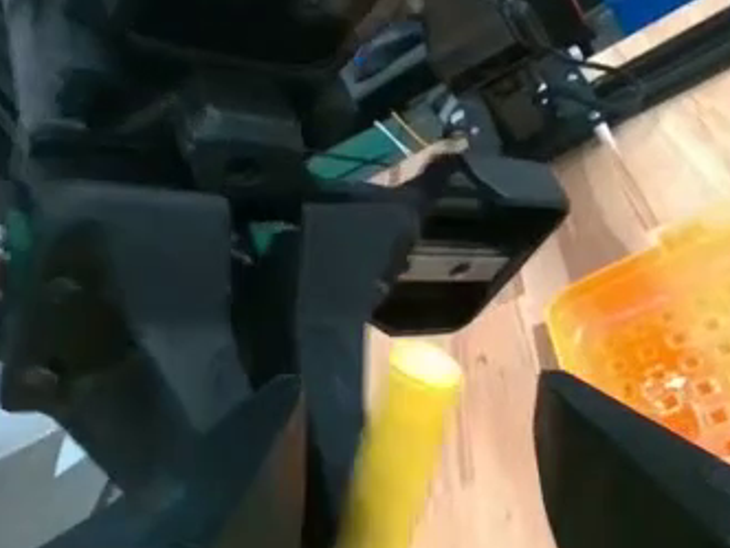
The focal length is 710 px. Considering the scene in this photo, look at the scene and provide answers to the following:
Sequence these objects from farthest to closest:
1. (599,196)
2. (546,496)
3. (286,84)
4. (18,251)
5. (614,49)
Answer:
(614,49) → (599,196) → (286,84) → (18,251) → (546,496)

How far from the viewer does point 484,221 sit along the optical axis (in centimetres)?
17.7

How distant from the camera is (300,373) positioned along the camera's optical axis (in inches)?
4.66

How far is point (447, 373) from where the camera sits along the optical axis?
0.266ft

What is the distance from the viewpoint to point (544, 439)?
0.315 ft

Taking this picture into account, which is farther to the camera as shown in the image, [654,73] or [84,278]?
[654,73]

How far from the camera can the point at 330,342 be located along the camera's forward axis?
12.5 centimetres

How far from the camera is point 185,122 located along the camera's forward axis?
125 millimetres

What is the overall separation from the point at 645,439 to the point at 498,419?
0.353 metres

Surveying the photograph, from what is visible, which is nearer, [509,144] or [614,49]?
[509,144]

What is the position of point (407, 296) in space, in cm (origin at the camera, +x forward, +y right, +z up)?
(19.0, 1.1, -0.6)

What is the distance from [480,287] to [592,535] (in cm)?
11.4

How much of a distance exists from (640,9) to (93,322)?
3334mm

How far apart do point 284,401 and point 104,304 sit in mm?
43

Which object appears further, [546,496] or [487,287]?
[487,287]

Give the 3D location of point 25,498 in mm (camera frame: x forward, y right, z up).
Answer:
(3015, -1469, -970)

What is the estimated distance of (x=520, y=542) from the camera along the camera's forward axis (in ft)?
1.133

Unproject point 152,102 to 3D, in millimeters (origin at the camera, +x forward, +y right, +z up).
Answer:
(129, -39, 31)

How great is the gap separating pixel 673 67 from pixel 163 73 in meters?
0.589

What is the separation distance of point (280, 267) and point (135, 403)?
0.035 meters

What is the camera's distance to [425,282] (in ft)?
0.617

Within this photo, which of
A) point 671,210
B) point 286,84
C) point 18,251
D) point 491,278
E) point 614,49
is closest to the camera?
point 18,251

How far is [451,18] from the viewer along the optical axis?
1.867 feet
